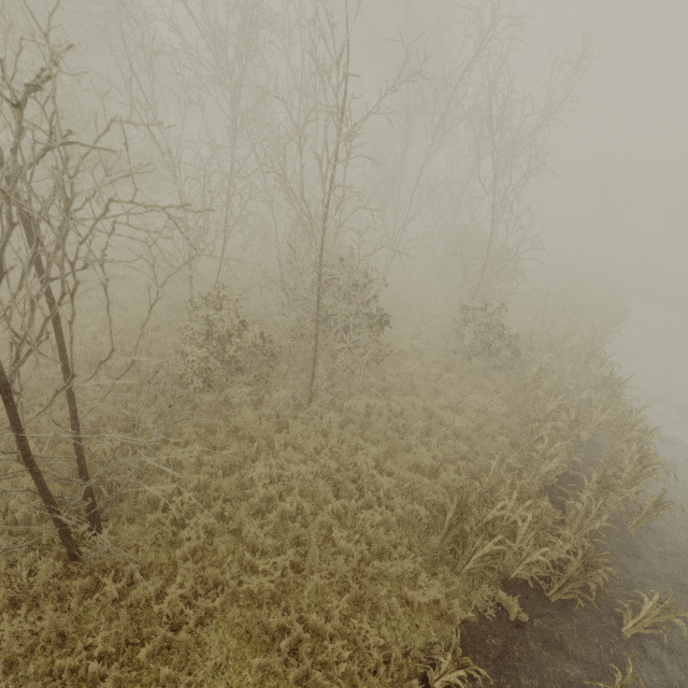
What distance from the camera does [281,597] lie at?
593cm

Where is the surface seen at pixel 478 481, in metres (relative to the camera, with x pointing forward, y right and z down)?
(8.96, 3.51, 3.57)

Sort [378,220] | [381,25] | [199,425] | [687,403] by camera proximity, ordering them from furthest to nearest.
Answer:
[378,220] > [381,25] > [687,403] > [199,425]

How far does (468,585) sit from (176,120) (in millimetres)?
32636

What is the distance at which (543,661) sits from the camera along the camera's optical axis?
5852 mm

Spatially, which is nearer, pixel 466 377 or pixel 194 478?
pixel 194 478

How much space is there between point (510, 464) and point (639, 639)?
372 centimetres

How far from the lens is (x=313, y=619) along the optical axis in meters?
5.46

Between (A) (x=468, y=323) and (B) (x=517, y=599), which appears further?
(A) (x=468, y=323)

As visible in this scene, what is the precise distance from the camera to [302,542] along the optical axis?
6.71 metres

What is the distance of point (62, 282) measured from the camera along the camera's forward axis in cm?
420

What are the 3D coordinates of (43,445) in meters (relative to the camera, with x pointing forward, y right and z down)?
(7.48, -6.53, 2.21)

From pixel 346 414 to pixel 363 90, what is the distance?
101ft

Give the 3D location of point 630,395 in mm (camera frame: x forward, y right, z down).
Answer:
(14703, 12245, 2182)

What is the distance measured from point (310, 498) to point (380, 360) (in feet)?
18.5

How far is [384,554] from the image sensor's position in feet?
22.6

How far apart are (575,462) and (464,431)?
3.54 metres

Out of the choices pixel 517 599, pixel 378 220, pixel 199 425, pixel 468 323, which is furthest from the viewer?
pixel 378 220

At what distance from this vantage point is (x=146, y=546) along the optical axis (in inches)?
242

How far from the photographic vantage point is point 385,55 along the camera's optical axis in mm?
25609

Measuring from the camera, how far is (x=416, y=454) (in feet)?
28.8

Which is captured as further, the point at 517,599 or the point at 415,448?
the point at 415,448
